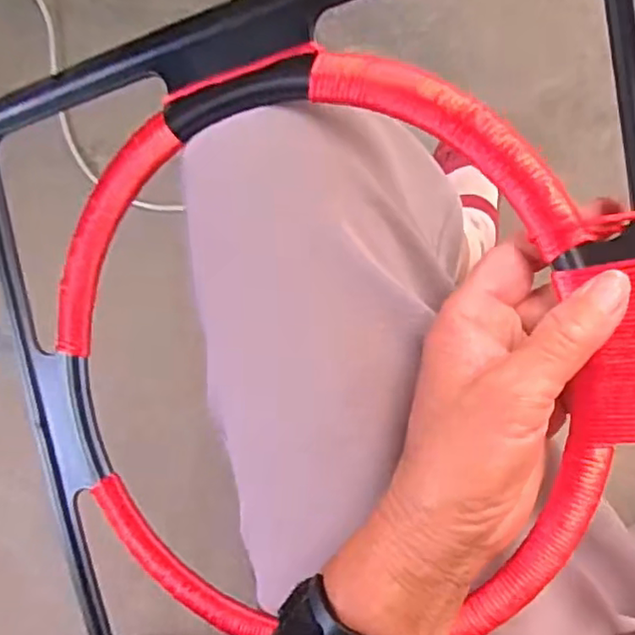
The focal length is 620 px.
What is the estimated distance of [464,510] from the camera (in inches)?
8.13

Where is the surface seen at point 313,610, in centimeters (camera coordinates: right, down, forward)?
(-0.1, 11.4, 22.8)

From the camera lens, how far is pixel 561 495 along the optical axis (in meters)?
0.235

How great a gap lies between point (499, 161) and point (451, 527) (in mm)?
139

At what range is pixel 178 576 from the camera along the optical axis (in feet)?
1.054

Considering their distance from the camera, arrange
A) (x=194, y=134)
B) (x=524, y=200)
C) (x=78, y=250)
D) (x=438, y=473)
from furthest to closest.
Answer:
(x=78, y=250), (x=194, y=134), (x=524, y=200), (x=438, y=473)

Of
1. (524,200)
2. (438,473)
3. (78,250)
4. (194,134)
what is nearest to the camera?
(438,473)

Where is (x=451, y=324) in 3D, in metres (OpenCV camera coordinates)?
(0.054, 0.004, 0.242)

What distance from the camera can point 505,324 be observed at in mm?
245

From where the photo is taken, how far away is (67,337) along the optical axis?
344 millimetres

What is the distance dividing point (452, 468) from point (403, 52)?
2.461ft

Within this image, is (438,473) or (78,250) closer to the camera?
(438,473)

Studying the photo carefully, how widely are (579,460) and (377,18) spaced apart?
0.757m

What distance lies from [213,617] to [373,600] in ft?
0.409

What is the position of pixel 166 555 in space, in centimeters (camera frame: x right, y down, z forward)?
(-7.8, 12.7, 32.6)

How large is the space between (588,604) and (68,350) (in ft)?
0.973

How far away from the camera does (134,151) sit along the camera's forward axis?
12.70 inches

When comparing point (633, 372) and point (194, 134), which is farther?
point (194, 134)

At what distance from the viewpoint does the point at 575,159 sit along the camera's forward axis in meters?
0.768

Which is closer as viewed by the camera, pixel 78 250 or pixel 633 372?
pixel 633 372

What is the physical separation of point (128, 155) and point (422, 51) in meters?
0.618

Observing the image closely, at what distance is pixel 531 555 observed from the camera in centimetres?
23.9

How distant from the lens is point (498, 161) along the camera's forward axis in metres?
0.243
